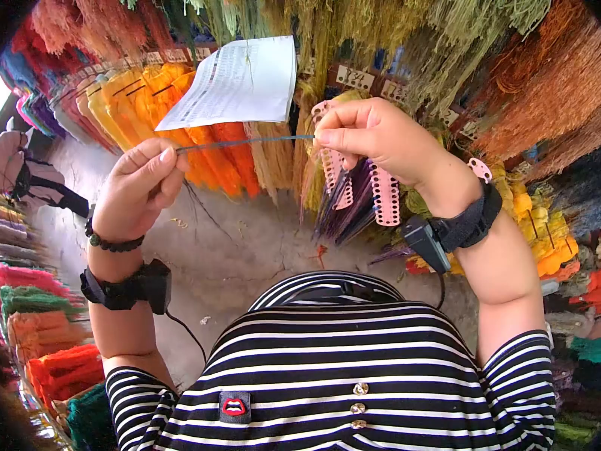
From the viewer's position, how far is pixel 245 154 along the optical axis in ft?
2.38

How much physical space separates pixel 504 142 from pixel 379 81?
28.2cm

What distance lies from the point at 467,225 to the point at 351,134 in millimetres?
140

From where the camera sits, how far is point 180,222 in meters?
1.48

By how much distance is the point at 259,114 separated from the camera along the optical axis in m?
0.31

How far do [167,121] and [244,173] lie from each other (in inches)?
21.00

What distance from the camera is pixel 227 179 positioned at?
2.716ft

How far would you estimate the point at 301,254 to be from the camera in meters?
1.38

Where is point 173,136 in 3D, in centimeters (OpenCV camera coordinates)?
(-39.7, -27.7, 60.4)

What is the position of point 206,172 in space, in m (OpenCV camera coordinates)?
(-0.358, -0.200, 0.812)

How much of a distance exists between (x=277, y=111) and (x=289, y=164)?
1.465 ft

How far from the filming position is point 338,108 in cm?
20.0

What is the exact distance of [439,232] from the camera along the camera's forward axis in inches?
8.13

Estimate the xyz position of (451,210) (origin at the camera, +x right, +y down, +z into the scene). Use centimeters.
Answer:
(14.7, -1.5, 19.0)

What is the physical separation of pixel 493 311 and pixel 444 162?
0.20 meters

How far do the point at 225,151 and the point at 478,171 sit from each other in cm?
69.8

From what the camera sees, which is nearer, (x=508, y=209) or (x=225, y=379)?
(x=225, y=379)

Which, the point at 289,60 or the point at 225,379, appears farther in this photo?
the point at 289,60

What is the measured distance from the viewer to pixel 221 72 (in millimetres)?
395

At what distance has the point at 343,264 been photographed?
1.39 metres
